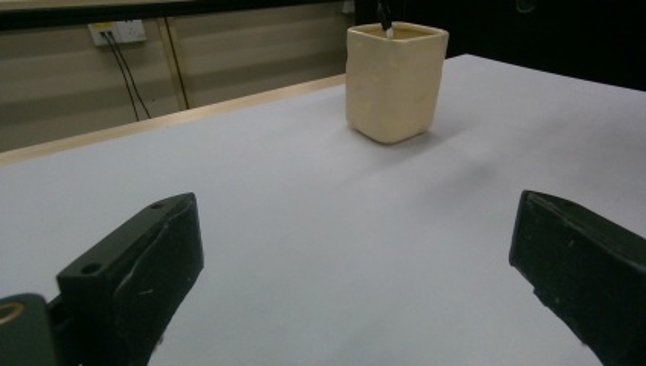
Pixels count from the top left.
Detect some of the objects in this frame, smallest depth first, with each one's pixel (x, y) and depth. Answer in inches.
1. beige ceramic cup: [393, 84], 12.4 in
2. white power socket: [127, 31], 47.1 in

